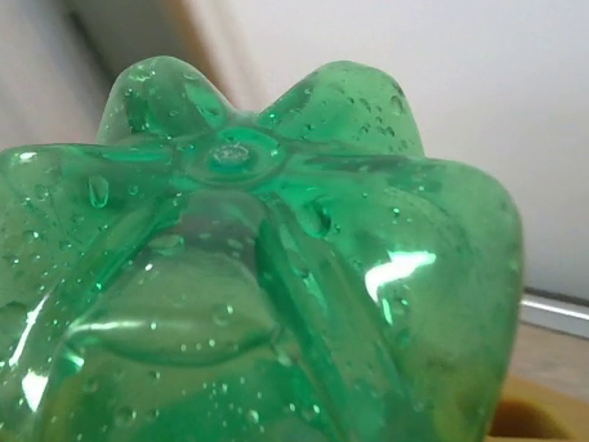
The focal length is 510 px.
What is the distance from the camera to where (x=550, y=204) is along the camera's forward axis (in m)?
0.600

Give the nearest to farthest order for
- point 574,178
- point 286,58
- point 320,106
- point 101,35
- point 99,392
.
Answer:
point 99,392 < point 320,106 < point 574,178 < point 286,58 < point 101,35

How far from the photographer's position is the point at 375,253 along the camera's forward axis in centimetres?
6.7

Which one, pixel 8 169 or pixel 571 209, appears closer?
pixel 8 169

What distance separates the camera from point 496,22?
0.491 m

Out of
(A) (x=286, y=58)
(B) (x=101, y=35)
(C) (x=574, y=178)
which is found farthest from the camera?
(B) (x=101, y=35)

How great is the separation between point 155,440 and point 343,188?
3.9 cm

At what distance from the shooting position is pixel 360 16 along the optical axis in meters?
0.566

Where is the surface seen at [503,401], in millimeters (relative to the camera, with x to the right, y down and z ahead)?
(28, 24, 74)

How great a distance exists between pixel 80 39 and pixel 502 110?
66.4 centimetres

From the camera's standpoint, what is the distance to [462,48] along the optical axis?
1.731ft

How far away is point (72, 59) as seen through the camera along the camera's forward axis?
0.802m

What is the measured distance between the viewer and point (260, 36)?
0.668 metres

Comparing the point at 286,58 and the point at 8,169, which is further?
the point at 286,58

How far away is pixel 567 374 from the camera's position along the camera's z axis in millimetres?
546

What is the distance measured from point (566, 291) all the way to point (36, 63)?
83.4 centimetres

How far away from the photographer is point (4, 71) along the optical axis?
73.3 cm

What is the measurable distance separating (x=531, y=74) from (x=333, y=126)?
495mm

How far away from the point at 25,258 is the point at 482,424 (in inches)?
2.39

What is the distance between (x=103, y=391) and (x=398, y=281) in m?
0.037

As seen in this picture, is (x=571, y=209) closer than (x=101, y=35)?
Yes

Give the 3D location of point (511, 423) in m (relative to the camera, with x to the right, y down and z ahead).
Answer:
(0.028, 0.027, 0.072)

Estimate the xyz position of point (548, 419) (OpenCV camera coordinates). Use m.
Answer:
(0.032, 0.025, 0.070)
